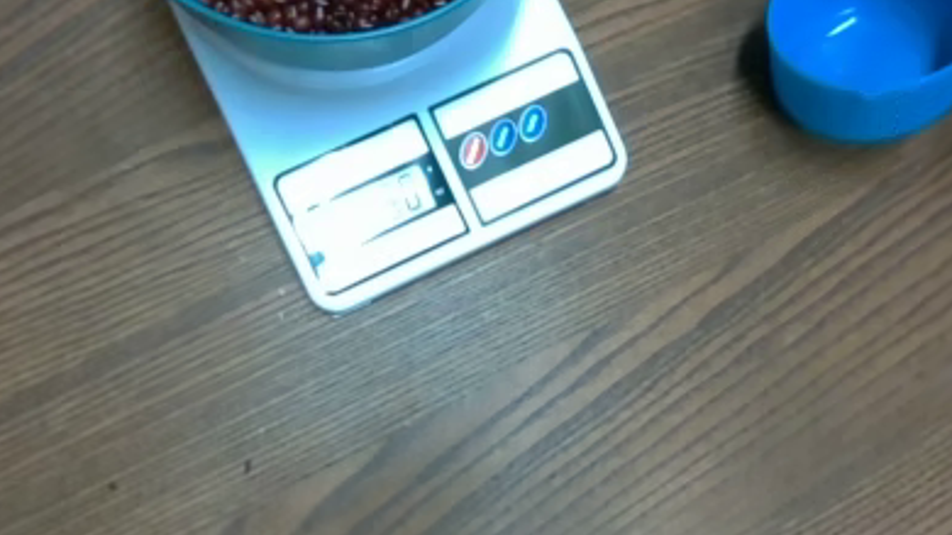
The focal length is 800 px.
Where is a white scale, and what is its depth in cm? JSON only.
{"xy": [416, 155], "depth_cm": 33.8}
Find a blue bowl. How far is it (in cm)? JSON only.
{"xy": [350, 52], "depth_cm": 27.4}
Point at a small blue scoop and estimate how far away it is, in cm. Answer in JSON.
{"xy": [894, 6], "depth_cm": 34.9}
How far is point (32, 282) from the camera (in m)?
0.343
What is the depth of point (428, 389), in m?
0.352
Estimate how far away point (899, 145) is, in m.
0.373
